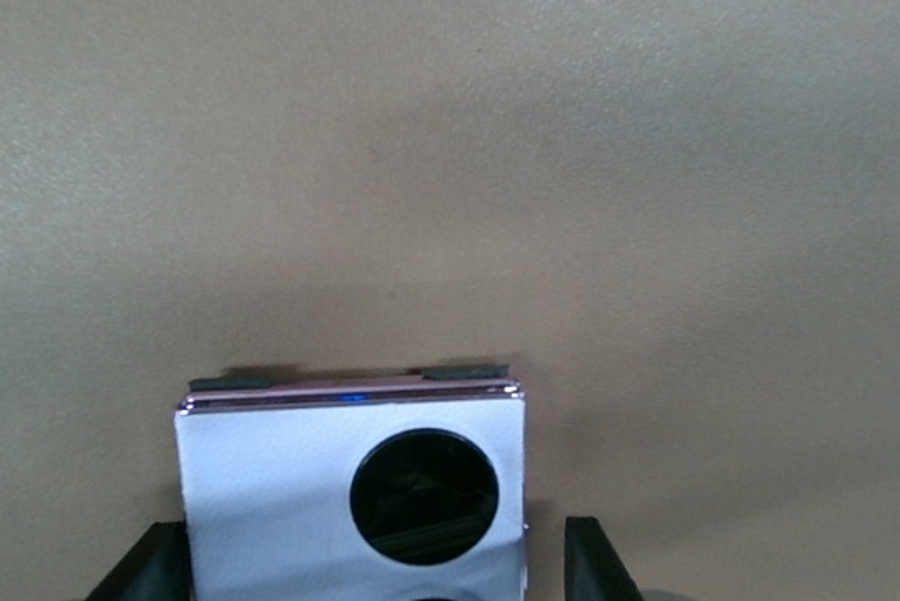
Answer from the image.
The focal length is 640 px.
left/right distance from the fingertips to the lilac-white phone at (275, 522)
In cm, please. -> Around 2.1 centimeters to the left.
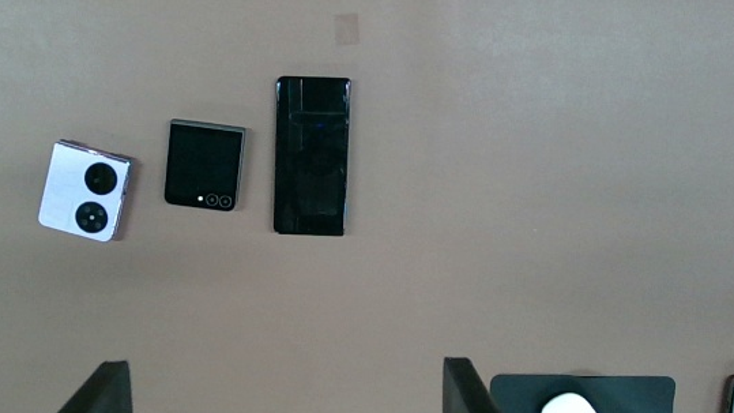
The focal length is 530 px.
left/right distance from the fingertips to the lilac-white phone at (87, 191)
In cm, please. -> Around 22.2 centimeters to the left.
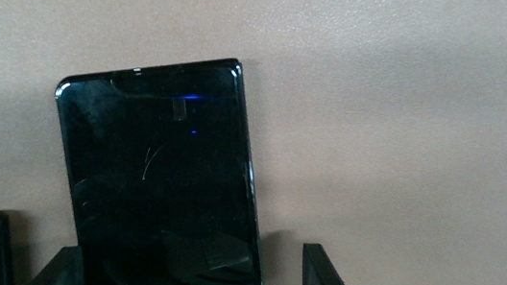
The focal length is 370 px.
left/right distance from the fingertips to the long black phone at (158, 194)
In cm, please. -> Around 1.2 centimeters to the left.
